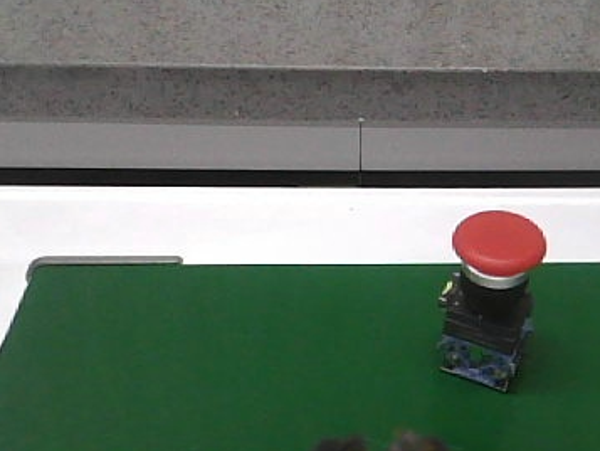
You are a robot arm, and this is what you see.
- The green conveyor belt at column 148, row 389 needs to end up where the red button at column 500, row 243 is; how far left/right, up/down and forward/back should it go by the camera's axes?
(A) 14.9 cm to the left, then 6.2 cm up, then 1.3 cm back
(B) 14.9 cm to the right, then 6.2 cm down, then 1.3 cm back
(C) 14.9 cm to the right, then 6.2 cm up, then 1.3 cm back
(D) 14.9 cm to the left, then 6.2 cm down, then 1.3 cm back
- C
- Is the red button narrower than a width of 6 cm?
(A) Yes
(B) No
- A
